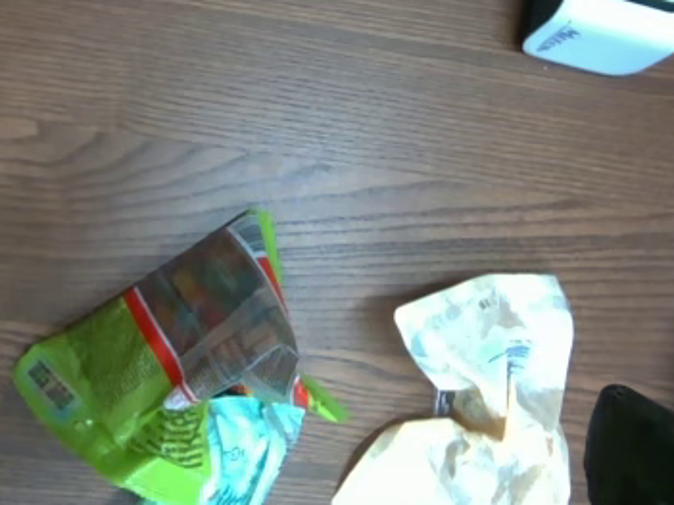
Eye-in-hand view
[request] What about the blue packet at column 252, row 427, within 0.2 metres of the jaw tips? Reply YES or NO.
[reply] NO
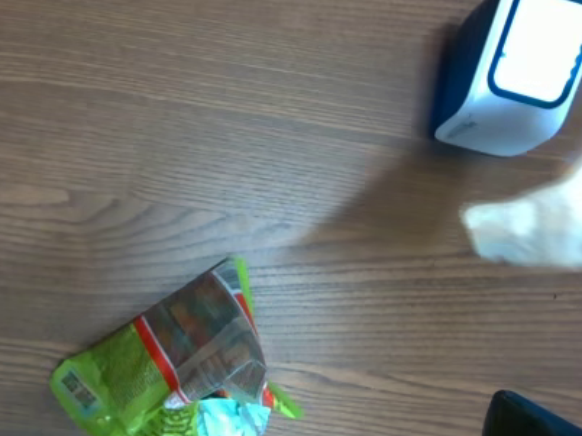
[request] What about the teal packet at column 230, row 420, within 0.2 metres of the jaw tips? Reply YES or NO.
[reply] NO
